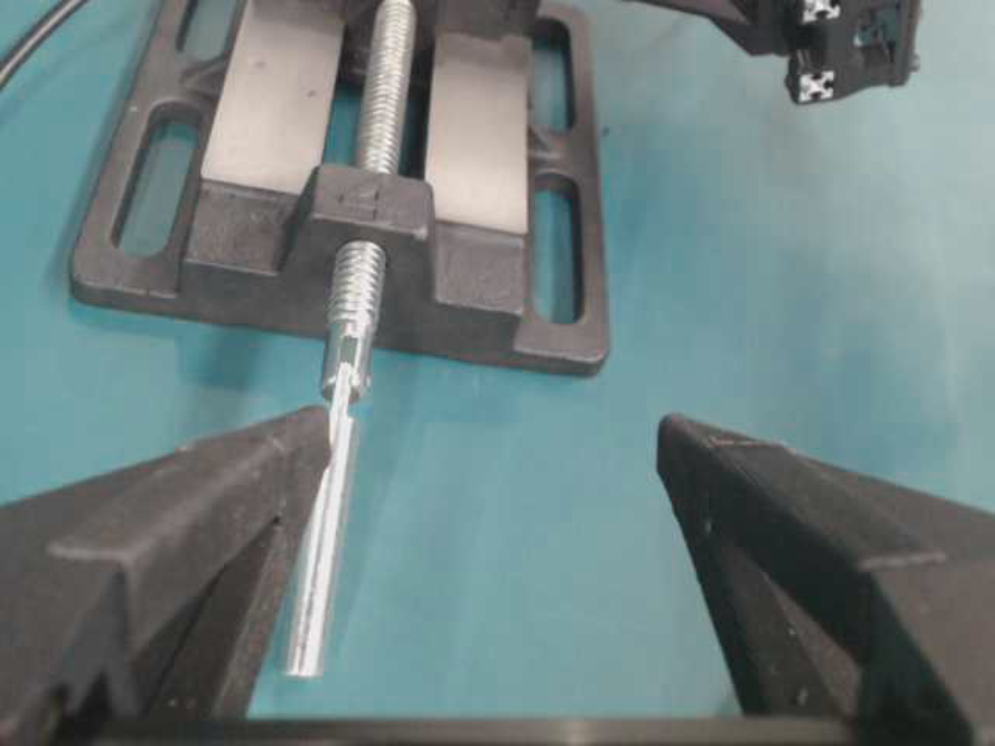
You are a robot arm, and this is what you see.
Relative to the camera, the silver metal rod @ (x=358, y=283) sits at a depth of 25.4 cm.
